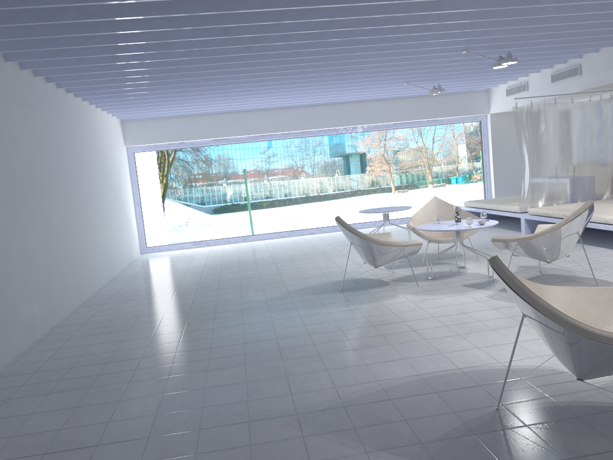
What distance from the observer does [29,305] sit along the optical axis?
462cm

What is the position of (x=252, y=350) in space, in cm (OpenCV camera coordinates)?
(-39, 87, 383)

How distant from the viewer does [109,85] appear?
255 inches

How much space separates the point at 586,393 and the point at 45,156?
17.0 ft

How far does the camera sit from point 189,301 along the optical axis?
5597 millimetres

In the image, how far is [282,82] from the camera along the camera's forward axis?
293 inches

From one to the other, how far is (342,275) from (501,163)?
5.95 m

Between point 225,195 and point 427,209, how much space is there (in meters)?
5.96

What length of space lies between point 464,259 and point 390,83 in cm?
362

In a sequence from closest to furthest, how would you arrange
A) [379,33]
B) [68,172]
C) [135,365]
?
[135,365]
[379,33]
[68,172]

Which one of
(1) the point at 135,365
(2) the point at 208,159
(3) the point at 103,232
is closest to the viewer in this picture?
(1) the point at 135,365

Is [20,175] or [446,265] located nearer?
[20,175]

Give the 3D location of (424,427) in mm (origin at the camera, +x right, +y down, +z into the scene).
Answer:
(552, 923, 2478)

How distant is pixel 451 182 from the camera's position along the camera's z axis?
40.5 ft

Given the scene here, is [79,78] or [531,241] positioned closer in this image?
[531,241]

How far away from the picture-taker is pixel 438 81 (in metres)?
8.81

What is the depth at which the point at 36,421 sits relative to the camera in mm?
2978

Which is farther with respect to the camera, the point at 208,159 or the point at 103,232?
the point at 208,159

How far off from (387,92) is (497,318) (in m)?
6.24

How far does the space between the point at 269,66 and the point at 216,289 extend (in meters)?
2.61

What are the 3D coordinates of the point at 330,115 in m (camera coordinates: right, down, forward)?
(0.46, -2.16, 10.05)

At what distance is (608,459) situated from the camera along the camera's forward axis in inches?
82.3

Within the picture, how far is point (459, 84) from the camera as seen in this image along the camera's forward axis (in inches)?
363
